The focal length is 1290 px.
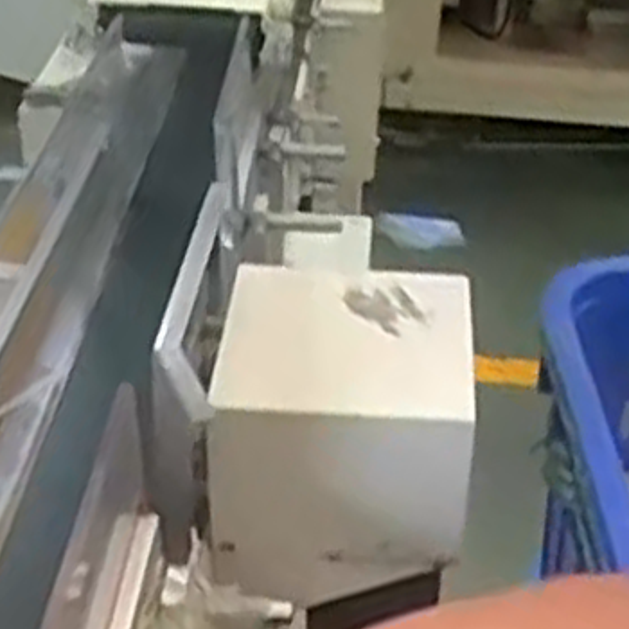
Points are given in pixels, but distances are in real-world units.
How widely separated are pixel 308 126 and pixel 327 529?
1.772ft

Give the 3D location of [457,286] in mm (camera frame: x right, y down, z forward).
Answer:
(92, -17, 836)

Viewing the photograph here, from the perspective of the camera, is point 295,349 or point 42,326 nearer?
point 295,349

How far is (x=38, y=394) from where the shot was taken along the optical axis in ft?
2.828

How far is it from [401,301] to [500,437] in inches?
53.38

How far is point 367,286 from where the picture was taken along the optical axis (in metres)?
0.830

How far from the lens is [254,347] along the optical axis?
0.786m

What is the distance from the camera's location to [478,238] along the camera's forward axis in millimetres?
2900

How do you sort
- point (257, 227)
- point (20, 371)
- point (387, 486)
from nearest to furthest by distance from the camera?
point (387, 486) → point (20, 371) → point (257, 227)

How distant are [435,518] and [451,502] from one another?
0.051ft

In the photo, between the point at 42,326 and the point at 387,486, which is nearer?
the point at 387,486

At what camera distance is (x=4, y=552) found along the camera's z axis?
2.580 ft

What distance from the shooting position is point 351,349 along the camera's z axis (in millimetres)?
780

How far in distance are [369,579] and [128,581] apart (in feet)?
0.729

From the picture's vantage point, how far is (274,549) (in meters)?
0.768

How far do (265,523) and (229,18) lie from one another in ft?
1.468

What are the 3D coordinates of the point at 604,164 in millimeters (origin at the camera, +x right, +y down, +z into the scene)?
(643, -329, 2891)

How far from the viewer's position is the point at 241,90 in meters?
1.039

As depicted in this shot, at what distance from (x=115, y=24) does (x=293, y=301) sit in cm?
36.4

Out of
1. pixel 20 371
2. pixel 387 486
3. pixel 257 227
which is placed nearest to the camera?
pixel 387 486

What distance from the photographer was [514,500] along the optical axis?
7.001ft

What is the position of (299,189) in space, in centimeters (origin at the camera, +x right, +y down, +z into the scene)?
(-1.4, -11.9, 126.0)
